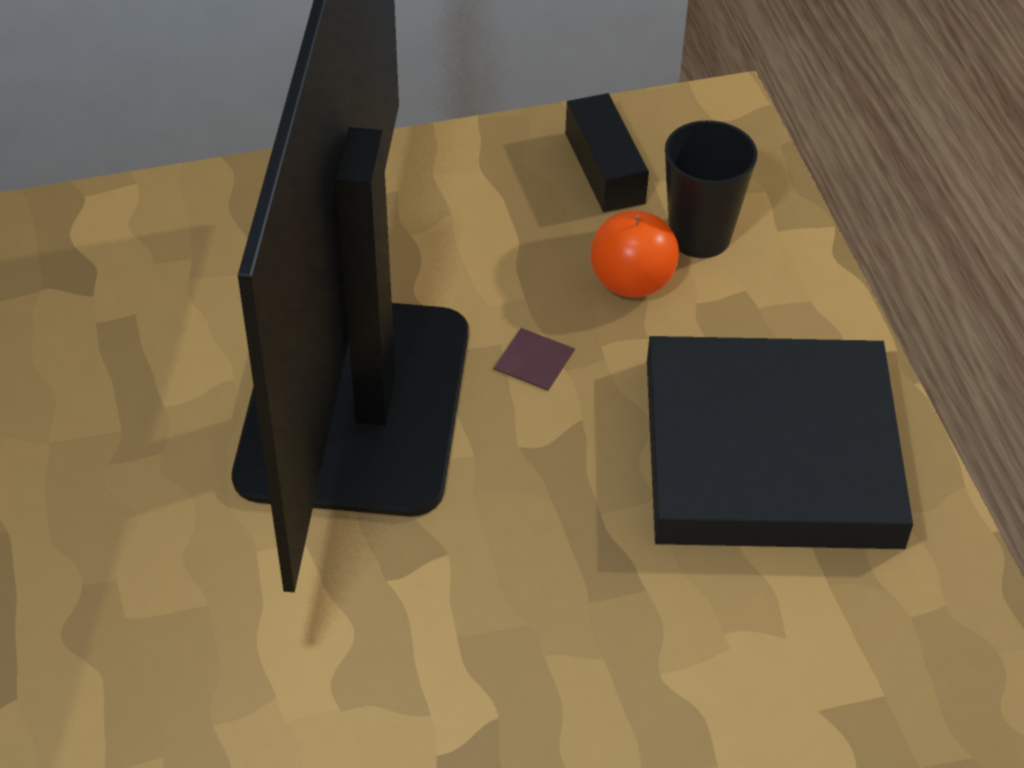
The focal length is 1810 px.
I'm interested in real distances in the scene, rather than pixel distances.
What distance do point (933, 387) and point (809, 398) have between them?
918 mm

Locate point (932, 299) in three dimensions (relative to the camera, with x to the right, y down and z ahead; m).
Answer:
(0.564, -0.113, 2.434)

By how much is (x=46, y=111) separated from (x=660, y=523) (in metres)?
0.864

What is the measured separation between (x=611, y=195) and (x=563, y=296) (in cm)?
11.6

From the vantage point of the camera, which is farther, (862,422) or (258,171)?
(258,171)

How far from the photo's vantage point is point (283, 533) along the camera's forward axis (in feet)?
3.946

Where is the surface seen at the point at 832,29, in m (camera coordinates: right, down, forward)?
(0.495, -0.548, 2.802)

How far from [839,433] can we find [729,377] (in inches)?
3.98

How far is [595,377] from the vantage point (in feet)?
4.997

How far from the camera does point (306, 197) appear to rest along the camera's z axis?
1.168 metres

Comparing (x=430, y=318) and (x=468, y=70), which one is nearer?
(x=430, y=318)

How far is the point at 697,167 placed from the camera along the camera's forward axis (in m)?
1.611

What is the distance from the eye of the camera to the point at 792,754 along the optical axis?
4.251ft

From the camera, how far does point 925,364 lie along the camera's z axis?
2359 millimetres

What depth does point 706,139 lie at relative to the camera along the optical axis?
1591mm

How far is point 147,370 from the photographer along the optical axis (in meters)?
1.521

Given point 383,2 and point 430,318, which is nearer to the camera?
point 383,2
